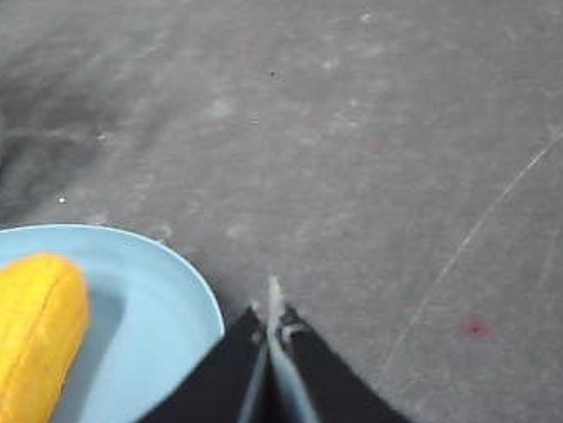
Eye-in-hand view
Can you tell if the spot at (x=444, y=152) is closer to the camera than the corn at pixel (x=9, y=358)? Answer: no
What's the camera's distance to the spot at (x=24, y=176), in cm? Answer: Its depth is about 44.7 cm.
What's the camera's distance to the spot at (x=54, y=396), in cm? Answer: That's 28.3 cm.
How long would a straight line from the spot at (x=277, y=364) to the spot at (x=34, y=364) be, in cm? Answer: Straight line: 18.5 cm.
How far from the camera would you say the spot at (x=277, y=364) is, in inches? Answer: Somewhere near 4.3 in.
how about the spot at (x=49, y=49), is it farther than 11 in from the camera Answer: yes
